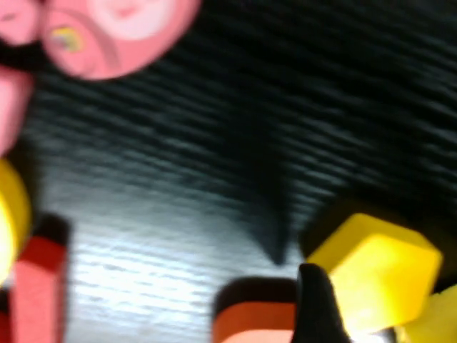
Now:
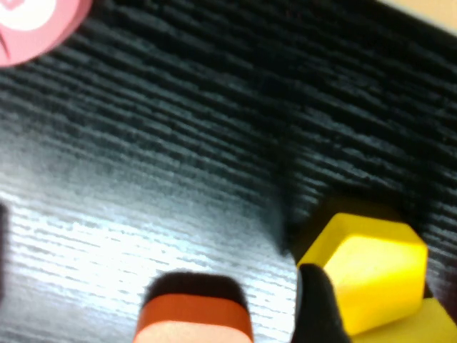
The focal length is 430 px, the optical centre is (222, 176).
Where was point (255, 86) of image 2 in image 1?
[335, 86]
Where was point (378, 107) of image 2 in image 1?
[452, 100]
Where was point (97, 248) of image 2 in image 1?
[173, 261]
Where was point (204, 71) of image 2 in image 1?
[286, 75]
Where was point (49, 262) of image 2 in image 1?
[124, 280]
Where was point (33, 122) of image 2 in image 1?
[113, 138]
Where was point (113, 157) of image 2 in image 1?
[192, 168]
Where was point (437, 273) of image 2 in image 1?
out of view
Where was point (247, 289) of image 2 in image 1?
hidden
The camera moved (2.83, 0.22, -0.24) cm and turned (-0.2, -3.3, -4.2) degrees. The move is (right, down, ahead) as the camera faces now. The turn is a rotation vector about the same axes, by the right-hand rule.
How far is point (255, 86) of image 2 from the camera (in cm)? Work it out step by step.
In image 1: (335, 86)
Lens distortion: small
Corrected for the turn = (335, 86) rotated by (0.2, 3.3, 4.2) degrees = (368, 92)
Shift in x = 368 - 255 = 113 px
Pixels from centre = 368 - 222 = 146 px
Depth = (focal length · move right - pixels from centre · move ahead) / shift = (430 · 2.83 - 146 · (-0.24)) / 113 = (1216.9 - (-35.04)) / 113 = 1251.94 / 113 = 11.1 cm
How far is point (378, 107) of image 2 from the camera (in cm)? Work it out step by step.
In image 1: (452, 100)
Lens distortion: small
Corrected for the turn = (452, 100) rotated by (0.2, 3.3, 4.2) degrees = (490, 114)
Shift in x = 490 - 378 = 112 px
Pixels from centre = 490 - 222 = 268 px
Depth = (focal length · move right - pixels from centre · move ahead) / shift = (430 · 2.83 - 268 · (-0.24)) / 112 = (1216.9 - (-64.32)) / 112 = 1281.22 / 112 = 11.4 cm
